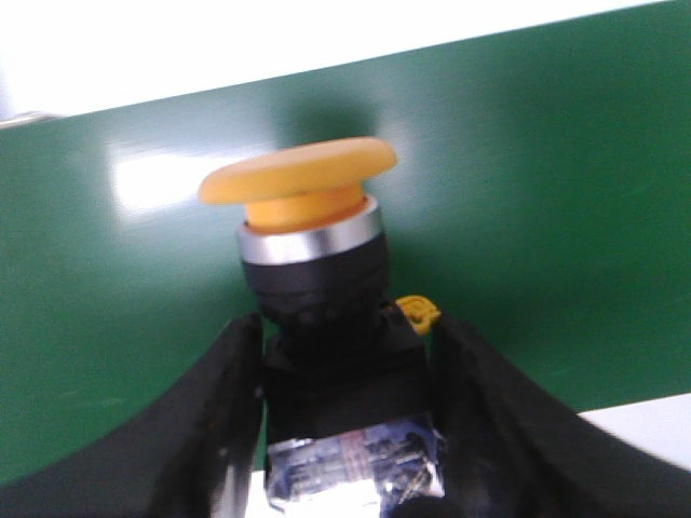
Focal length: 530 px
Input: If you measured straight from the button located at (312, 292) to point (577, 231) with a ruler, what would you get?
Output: It comes to 139 millimeters.
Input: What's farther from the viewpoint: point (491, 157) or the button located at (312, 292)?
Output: Point (491, 157) is the more distant one.
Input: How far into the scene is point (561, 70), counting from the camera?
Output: Around 195 millimeters.
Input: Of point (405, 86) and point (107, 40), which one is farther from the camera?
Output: Point (107, 40), it's more distant.
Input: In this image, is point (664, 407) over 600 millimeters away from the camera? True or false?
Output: False
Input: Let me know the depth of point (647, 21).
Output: It's 194 millimeters away.
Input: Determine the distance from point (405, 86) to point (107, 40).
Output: Roughly 133 millimeters in a straight line.
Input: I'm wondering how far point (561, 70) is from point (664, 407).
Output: My estimate is 166 millimeters.
